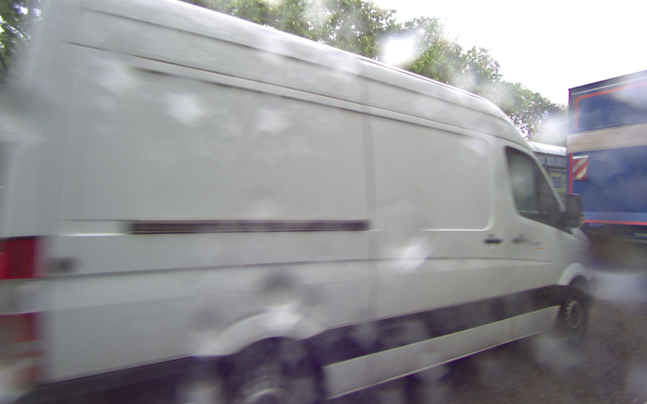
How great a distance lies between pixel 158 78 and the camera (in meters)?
1.72

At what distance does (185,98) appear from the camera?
70.7 inches

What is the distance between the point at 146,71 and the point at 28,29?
0.44 metres

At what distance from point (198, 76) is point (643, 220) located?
7.60 m

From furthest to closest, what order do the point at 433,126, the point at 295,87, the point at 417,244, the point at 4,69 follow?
1. the point at 433,126
2. the point at 417,244
3. the point at 295,87
4. the point at 4,69

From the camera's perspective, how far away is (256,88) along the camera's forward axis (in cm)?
197

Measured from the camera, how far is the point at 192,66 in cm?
182

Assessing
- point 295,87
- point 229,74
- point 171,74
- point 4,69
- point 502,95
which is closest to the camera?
point 4,69

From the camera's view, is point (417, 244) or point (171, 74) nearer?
point (171, 74)

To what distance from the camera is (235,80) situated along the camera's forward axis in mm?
1925

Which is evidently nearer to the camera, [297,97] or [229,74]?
[229,74]

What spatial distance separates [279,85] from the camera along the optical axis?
6.73 feet

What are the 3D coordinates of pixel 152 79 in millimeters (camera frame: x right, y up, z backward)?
(-837, 577, -1723)

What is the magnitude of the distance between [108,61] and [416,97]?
80.2 inches

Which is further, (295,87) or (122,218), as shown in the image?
(295,87)

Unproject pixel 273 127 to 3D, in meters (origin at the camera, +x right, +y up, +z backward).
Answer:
(-0.29, 0.42, -2.04)

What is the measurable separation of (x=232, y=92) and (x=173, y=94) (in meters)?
0.31

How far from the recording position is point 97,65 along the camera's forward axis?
5.27ft

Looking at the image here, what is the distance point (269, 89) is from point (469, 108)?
6.16 feet

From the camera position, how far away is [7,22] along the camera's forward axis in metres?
1.47

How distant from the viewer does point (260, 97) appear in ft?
6.49

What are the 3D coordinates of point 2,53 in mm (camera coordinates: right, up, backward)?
(-1330, 590, -1467)

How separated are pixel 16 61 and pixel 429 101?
8.14 feet
